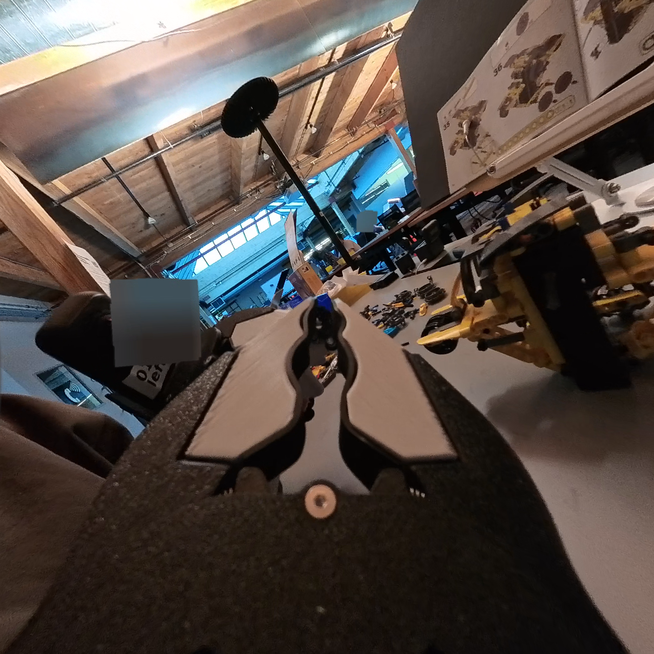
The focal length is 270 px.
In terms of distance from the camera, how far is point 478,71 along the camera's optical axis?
353mm

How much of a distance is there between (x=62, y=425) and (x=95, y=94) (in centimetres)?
264.1

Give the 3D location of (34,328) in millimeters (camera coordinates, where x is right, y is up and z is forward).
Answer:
(-4239, -22, 3977)

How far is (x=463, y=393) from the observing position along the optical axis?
0.252 m

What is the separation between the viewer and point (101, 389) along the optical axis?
4.330 m

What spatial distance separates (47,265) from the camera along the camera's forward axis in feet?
5.249

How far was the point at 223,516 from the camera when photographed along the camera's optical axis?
5.0cm

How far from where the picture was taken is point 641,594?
0.343 ft

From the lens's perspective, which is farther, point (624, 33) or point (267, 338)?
point (624, 33)

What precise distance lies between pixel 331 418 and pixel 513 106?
17.25 inches

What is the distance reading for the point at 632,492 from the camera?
0.130 metres

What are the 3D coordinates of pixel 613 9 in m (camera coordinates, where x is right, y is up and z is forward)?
(0.237, 0.262, 0.226)

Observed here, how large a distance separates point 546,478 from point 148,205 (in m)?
5.870

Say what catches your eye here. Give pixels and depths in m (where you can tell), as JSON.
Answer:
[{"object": "toothed wheel", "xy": [245, 109], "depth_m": 1.602}, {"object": "grey counter", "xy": [530, 460]}]

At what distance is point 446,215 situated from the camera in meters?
2.184

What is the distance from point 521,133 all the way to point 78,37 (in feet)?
7.852

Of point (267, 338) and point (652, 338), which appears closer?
point (267, 338)

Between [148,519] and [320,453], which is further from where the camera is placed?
[320,453]
